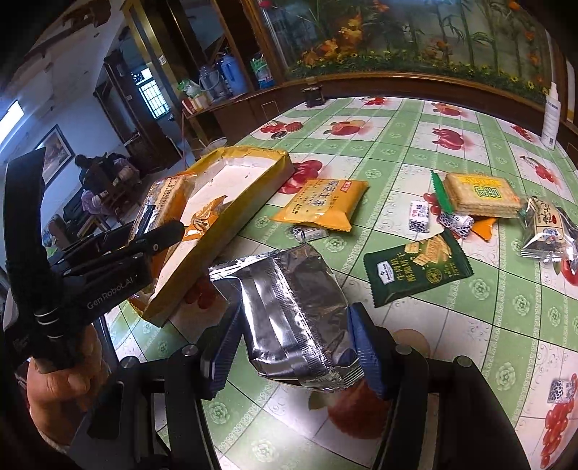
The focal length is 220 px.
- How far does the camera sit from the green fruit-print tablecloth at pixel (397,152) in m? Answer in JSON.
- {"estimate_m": 0.293}
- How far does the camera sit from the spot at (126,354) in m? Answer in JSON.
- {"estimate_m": 0.199}
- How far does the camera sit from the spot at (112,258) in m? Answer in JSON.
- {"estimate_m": 0.102}
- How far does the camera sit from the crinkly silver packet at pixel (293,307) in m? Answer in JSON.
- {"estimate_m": 0.108}
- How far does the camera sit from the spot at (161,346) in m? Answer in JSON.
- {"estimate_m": 0.197}
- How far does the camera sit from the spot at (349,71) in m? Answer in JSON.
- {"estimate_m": 0.939}
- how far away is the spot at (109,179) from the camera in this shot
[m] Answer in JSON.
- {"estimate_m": 2.126}
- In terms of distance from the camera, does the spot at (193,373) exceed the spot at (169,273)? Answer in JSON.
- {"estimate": false}
